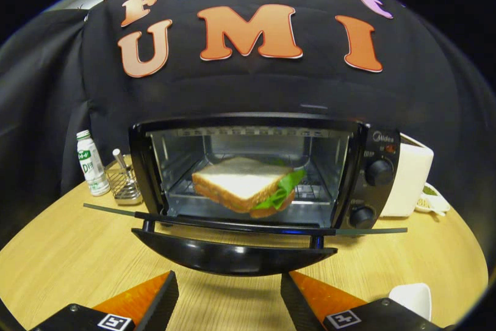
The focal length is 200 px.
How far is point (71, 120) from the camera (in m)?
0.654
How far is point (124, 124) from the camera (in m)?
0.723
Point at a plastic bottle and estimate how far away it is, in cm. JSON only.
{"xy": [91, 162], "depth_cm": 38.7}
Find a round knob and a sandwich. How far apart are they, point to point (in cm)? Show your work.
Round knob: pixel (379, 171), depth ~ 16.1 cm
Sandwich: pixel (251, 185), depth ~ 21.7 cm
Offset in the image plane ~ 13.1 cm
Depth offset = 21.7 - 16.1 = 5.6 cm
Straight-line distance = sqrt(offset in the image plane**2 + depth offset**2) = sqrt(13.1**2 + 5.6**2) = 14.2 cm
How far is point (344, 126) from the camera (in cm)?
16.0
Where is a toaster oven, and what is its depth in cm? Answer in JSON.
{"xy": [340, 150], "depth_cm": 20.0}
